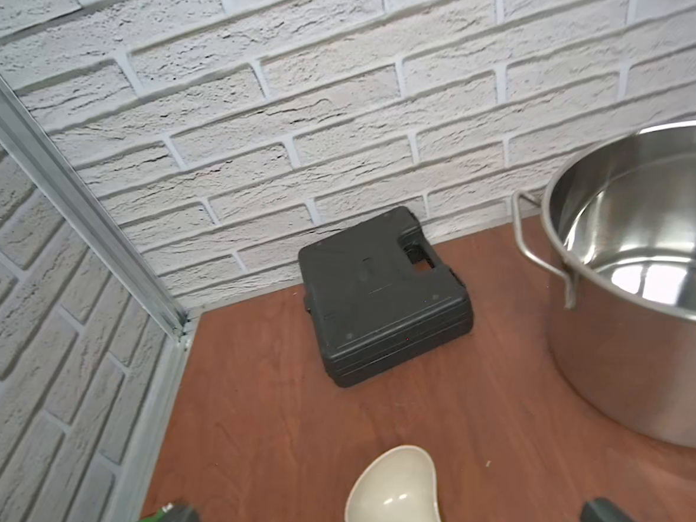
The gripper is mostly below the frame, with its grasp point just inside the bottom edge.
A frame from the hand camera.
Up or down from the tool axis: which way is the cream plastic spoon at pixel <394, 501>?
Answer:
down
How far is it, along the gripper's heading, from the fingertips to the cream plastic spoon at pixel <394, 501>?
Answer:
~18.7 cm
